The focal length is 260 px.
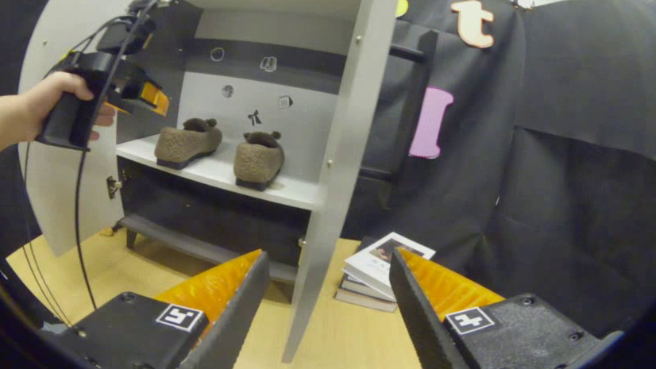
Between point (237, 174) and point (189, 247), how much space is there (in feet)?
0.78

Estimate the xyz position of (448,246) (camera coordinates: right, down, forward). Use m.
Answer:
(0.568, 0.350, 1.084)

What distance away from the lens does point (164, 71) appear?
51.5 cm

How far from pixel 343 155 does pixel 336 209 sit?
0.121 ft

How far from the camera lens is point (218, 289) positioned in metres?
0.10

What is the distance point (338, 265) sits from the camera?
28.91 inches

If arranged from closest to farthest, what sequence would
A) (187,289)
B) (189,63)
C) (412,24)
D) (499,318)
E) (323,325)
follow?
(499,318)
(187,289)
(323,325)
(189,63)
(412,24)

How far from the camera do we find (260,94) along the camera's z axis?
2.103 ft

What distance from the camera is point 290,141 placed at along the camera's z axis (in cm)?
68.8

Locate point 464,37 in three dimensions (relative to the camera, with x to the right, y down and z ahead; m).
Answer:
(0.518, -0.603, 0.690)

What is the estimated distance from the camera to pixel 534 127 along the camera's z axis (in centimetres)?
70.4

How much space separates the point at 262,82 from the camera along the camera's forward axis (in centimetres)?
62.7

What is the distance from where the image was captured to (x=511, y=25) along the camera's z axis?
615mm

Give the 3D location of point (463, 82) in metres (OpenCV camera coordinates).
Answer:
(0.505, -0.411, 0.768)

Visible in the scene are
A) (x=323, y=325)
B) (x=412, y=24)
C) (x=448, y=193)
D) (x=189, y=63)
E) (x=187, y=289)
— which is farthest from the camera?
(x=448, y=193)

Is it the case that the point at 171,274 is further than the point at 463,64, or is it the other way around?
the point at 463,64

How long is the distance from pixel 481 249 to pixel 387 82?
3.102 feet

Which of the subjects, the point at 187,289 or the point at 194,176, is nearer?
the point at 187,289

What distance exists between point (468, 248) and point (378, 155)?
70.9 cm

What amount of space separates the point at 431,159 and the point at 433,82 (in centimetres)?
33.2

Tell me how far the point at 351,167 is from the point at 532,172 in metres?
0.99

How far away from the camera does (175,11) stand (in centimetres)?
42.4

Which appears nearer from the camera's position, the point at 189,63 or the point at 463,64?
the point at 189,63
